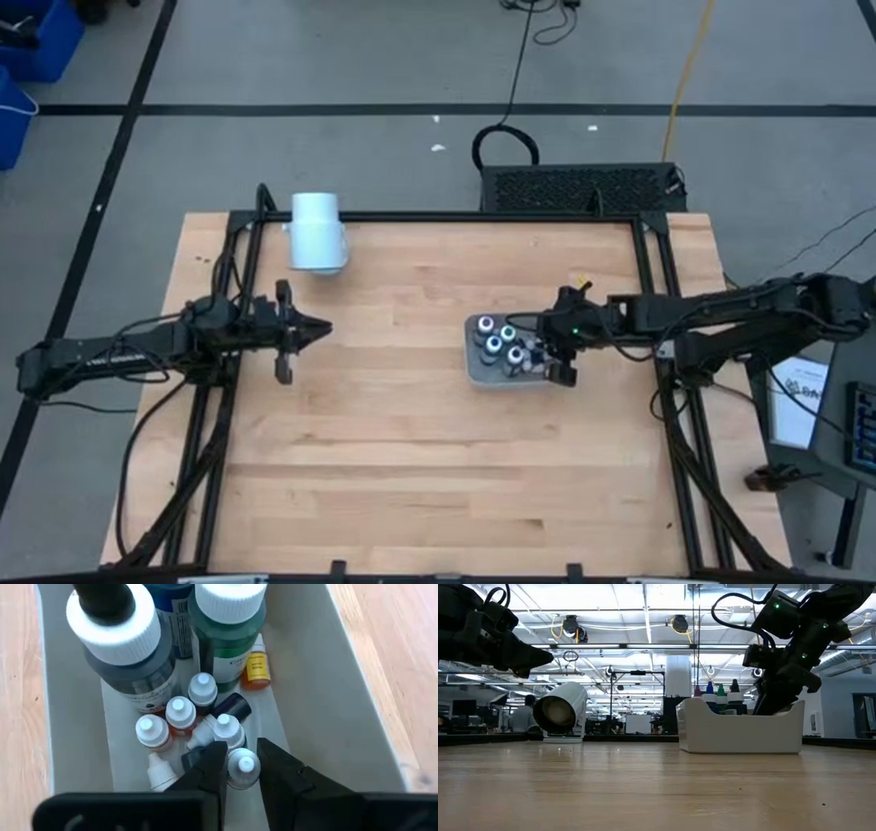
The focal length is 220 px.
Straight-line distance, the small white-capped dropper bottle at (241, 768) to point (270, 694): 3.8 in.
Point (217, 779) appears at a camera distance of 2.6 in.
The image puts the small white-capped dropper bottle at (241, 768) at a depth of 3.4 in.
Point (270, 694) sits 6.8 in from the camera.
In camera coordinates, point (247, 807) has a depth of 6.0 in.
